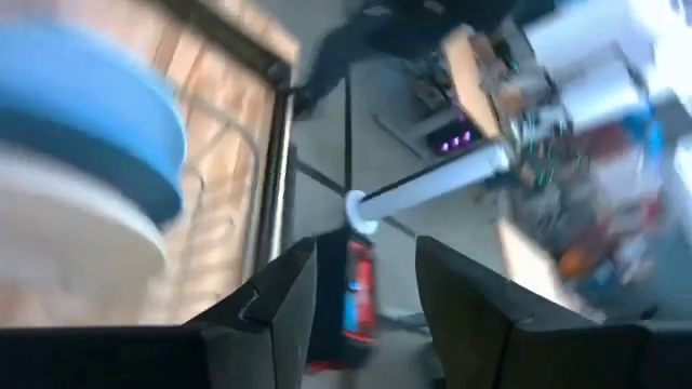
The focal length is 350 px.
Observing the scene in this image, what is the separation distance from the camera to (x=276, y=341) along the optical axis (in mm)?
62

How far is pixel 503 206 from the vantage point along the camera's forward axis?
4.282 meters

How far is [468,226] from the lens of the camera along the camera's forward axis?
3.441 meters

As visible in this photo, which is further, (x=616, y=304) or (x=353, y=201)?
(x=616, y=304)

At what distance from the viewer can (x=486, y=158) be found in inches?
64.32

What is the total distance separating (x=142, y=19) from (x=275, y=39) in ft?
0.869

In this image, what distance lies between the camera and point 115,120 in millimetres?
237

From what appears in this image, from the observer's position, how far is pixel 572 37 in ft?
12.164

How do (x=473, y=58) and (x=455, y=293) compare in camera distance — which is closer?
(x=455, y=293)

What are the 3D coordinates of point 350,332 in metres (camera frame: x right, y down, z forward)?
(0.015, 0.474, 1.208)

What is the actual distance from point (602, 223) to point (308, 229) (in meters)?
3.489

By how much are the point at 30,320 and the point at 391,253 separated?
82.39 inches

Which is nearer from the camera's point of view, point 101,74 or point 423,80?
point 101,74

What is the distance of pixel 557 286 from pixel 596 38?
3.003 m

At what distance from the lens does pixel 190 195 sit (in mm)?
468

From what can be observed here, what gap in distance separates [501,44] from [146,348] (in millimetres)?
3863

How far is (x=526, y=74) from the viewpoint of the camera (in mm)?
3420

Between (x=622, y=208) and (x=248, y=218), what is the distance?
4.310 meters

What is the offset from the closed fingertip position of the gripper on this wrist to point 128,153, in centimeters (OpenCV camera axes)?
(-15.9, -4.6, 13.0)

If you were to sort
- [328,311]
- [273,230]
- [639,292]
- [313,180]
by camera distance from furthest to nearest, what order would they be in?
1. [639,292]
2. [313,180]
3. [328,311]
4. [273,230]

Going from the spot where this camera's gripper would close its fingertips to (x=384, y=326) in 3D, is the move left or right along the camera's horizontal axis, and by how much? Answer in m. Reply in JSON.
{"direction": "right", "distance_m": 0.201}

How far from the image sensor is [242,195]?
534mm

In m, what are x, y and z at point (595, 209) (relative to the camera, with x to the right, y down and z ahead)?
(2.687, 0.162, 3.778)

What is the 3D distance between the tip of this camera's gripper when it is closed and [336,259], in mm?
1243

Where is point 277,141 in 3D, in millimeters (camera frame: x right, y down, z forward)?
(-122, -94, 626)

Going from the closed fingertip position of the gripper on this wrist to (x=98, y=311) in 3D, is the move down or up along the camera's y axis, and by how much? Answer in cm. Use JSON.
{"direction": "down", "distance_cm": 9.8}

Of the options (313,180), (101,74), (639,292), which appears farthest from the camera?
(639,292)
